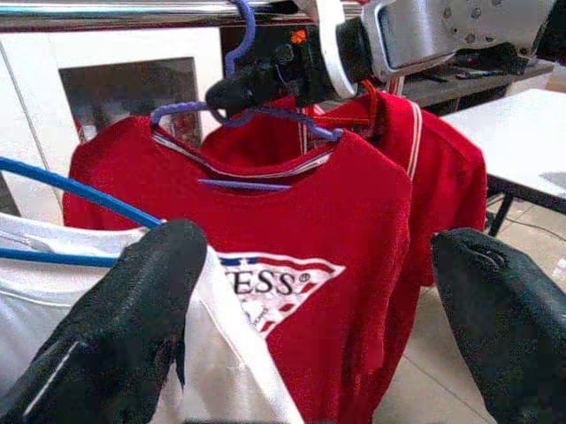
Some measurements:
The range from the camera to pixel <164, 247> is 80 mm.
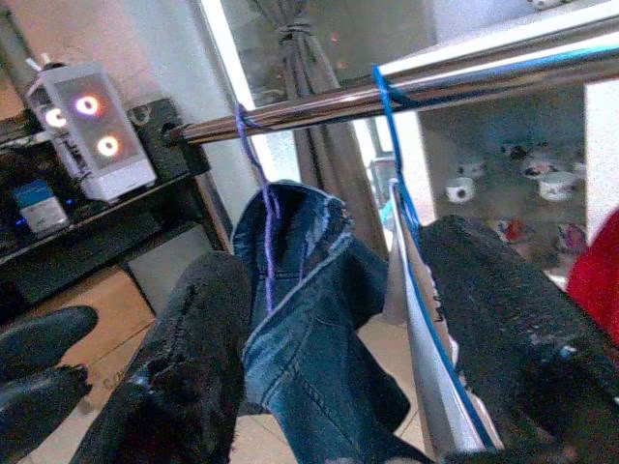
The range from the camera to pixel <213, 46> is 1115 mm.
